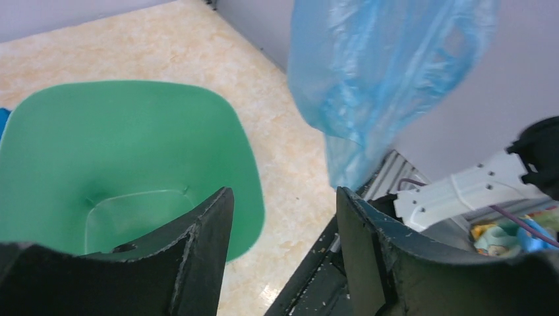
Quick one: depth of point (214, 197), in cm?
It's about 12.9 cm away.
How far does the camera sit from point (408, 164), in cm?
81.6 cm or so.
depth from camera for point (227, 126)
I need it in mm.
It's about 355 mm away.
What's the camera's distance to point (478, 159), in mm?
702 mm from the camera.
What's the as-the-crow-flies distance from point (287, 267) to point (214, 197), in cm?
Best guess: 44.9 cm.
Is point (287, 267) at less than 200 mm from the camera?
No.
